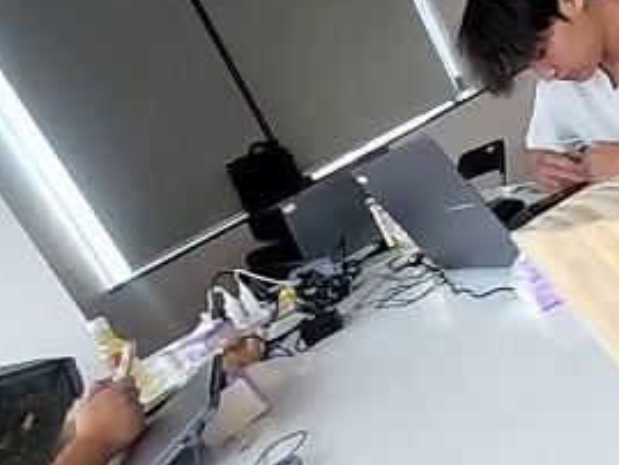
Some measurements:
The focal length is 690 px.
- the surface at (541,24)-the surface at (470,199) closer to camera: surface at (470,199)
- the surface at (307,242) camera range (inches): 65.7
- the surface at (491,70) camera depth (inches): 44.5
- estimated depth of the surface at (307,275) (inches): 55.6
